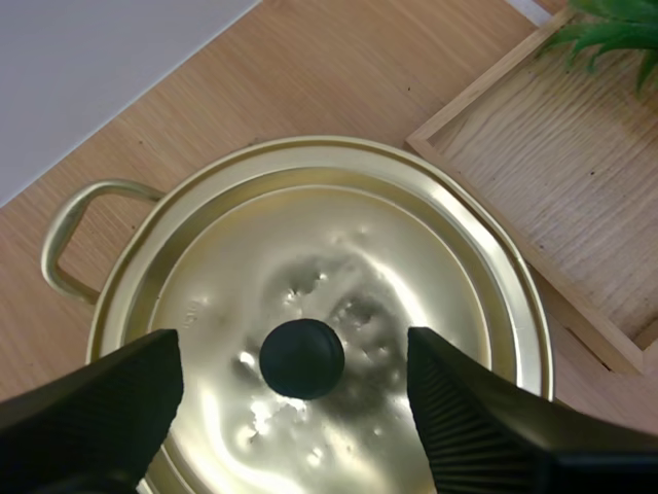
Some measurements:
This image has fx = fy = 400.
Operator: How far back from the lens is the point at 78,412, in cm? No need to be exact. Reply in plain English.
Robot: The range from the camera to the point at 78,412 is 7 cm.
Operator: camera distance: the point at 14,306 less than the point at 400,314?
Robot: No.
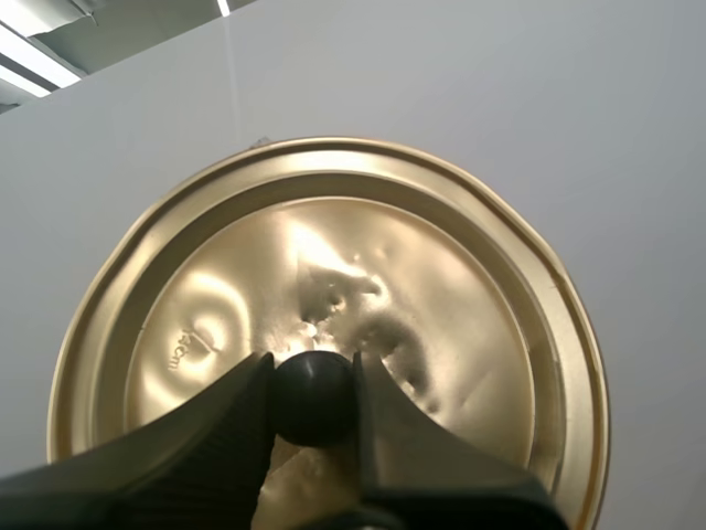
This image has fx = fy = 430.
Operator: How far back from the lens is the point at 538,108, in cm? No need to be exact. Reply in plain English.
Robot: The range from the camera to the point at 538,108 is 31 cm.
